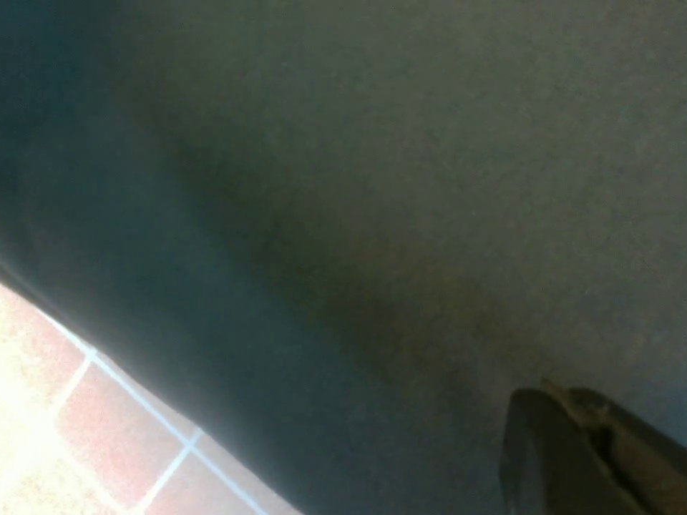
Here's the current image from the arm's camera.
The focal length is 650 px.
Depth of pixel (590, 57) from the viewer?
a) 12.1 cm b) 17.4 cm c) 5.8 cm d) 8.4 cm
b
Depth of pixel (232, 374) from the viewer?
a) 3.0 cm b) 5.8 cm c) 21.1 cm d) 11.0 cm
c
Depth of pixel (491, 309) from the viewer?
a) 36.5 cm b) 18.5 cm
b
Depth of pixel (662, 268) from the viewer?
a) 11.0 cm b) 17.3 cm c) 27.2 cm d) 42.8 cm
b
